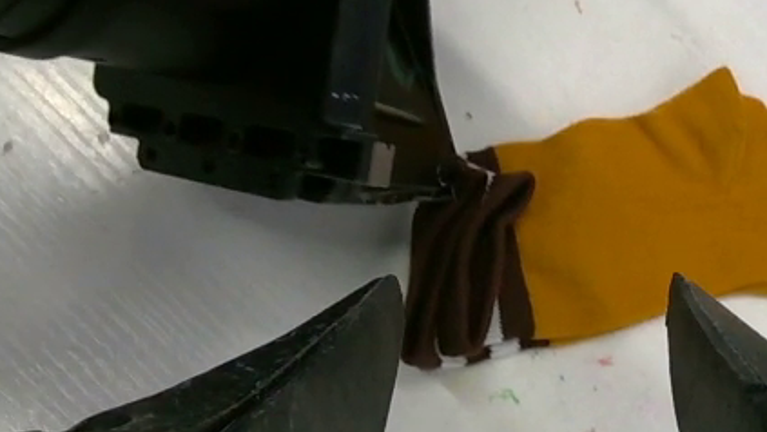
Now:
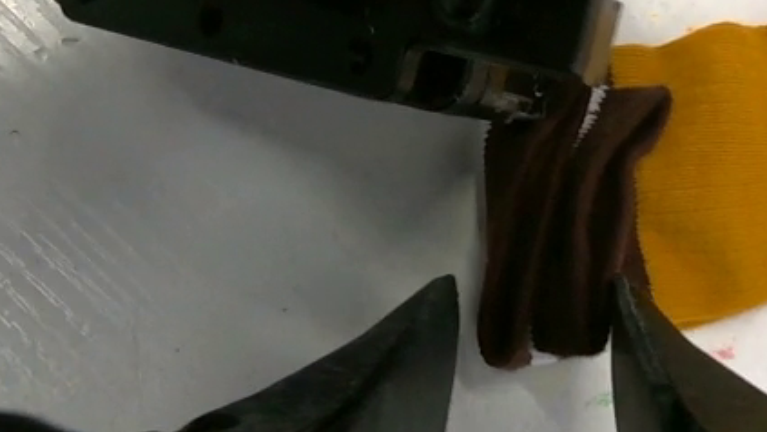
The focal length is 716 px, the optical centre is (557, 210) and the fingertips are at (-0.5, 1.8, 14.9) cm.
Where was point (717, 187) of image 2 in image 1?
[586, 238]
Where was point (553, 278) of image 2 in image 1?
[449, 305]
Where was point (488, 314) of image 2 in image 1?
[407, 333]
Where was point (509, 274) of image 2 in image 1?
[419, 303]
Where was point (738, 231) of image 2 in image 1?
[606, 269]
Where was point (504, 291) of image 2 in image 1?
[418, 316]
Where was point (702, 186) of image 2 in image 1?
[574, 237]
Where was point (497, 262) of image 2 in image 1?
[412, 296]
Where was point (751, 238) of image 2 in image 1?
[618, 274]
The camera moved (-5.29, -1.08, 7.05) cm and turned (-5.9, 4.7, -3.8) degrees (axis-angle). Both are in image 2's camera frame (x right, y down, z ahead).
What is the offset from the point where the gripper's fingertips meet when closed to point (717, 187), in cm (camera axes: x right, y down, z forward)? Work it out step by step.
Match in image 1: (586, 238)
Lens distortion: small
Without the rotation = (586, 238) rotated by (5.9, -4.7, 3.8) degrees = (528, 164)
Disparity in x = 528 - 717 = -189 px
Pixels from centre = 528 - 557 = -29 px
Depth = (focal length · move right - pixels from centre · move ahead) / disparity = (716 · (-5.29) - (-29) · 7.05) / (-189) = (-3787.64 - (-204.45)) / (-189) = -3583.19 / (-189) = 19.0 cm
Right of the camera = (x - centre x) · depth / focal length = (717 - 557) · 19.0 / 716 = 4.2 cm
Down from the camera = (y - centre y) · depth / focal length = (187 - 210) · 19.0 / 716 = -0.6 cm
From the fingertips = (right, down, depth) - fingertips = (4.2, -0.6, 19.0) - (-0.5, 1.8, 14.9) = (4.7, -2.4, 4.1) cm
If I closed now, would that point be between the fingertips? no
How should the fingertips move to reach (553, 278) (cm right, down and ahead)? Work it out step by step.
Match in image 1: (449, 305)
Lens distortion: small
Without the rotation = (449, 305) rotated by (5.9, -4.7, 3.8) degrees = (385, 222)
Disparity in x = 385 - 553 = -168 px
Pixels from centre = 385 - 557 = -172 px
Depth = (focal length · move right - pixels from centre · move ahead) / disparity = (716 · (-5.29) - (-172) · 7.05) / (-168) = (-3787.64 - (-1212.6)) / (-168) = -2575.04 / (-168) = 15.3 cm
Right of the camera = (x - centre x) · depth / focal length = (553 - 557) · 15.3 / 716 = -0.1 cm
Down from the camera = (y - centre y) · depth / focal length = (278 - 210) · 15.3 / 716 = 1.5 cm
From the fingertips = (right, down, depth) - fingertips = (-0.1, 1.5, 15.3) - (-0.5, 1.8, 14.9) = (0.4, -0.3, 0.4) cm
If I closed now, would that point be between the fingertips? maybe
